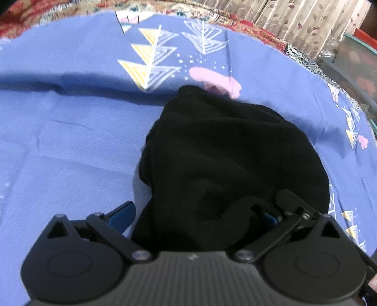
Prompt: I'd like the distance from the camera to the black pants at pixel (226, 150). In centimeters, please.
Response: 14.5

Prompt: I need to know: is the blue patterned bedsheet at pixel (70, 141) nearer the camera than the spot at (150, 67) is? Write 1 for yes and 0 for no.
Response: 1

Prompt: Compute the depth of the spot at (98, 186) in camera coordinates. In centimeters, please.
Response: 14.9

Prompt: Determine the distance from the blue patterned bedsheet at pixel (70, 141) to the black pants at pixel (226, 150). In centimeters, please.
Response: 16.9

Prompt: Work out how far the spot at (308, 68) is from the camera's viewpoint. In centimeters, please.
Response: 48.2

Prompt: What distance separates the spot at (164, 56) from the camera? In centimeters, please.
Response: 22.7

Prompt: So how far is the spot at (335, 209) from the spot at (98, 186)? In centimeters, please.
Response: 36.8

